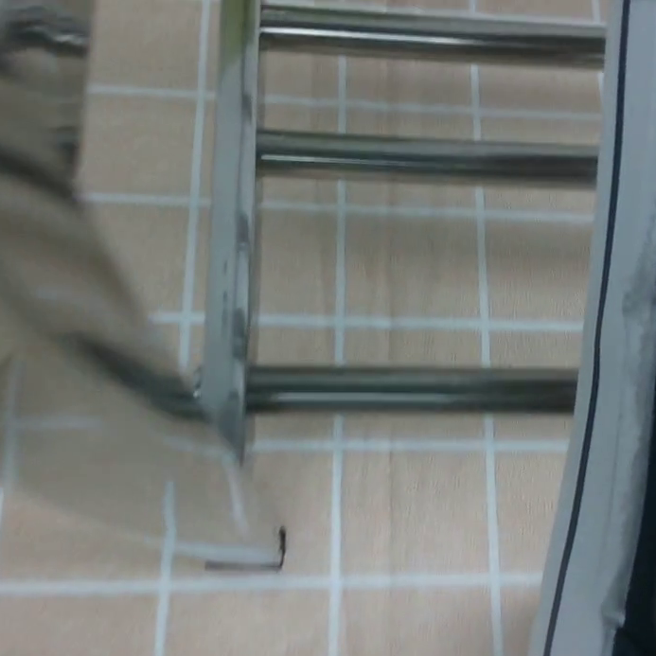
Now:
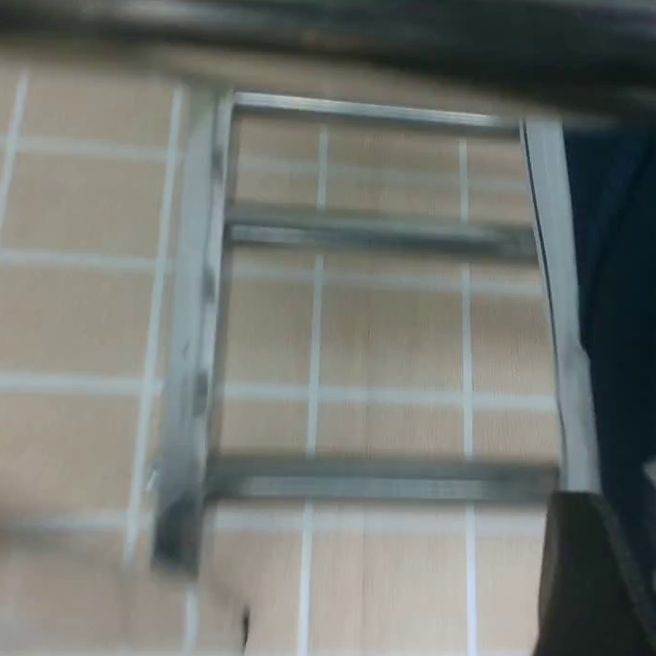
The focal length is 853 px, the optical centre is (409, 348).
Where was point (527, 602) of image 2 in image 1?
[543, 513]
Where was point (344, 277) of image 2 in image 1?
[366, 211]
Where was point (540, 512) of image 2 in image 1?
[555, 431]
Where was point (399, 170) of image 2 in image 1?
[418, 106]
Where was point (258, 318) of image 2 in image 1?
[286, 252]
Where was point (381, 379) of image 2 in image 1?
[403, 308]
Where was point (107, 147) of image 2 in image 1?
[137, 89]
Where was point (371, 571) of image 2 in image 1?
[397, 485]
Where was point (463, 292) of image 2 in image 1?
[481, 223]
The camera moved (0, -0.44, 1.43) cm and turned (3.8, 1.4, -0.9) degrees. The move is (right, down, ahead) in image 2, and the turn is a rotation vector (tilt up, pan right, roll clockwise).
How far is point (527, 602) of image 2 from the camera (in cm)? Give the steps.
Same point in image 1: (543, 513)
Lens distortion: small
With the camera's turn undone = (543, 513) rotated by (-3.8, -1.4, 0.9) degrees = (521, 574)
Parallax in y = 574 - 602 = -28 px
Pixels from centre = 574 - 348 = 226 px
Depth = (focal length × move down - pixels from centre × move ahead) / parallax = (853 × (-0.44) - 226 × 1.43) / (-28) = (-375.32 - 323.18) / (-28) = -698.5 / (-28) = 24.9 cm
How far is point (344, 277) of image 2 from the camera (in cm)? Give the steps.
Same point in image 1: (366, 211)
Lens distortion: small
With the camera's turn undone = (366, 211) rotated by (-3.8, -1.4, 0.9) degrees = (347, 268)
Parallax in y = 268 - 277 = -9 px, too small to triangulate
Estimated depth ≈ 27.6 cm
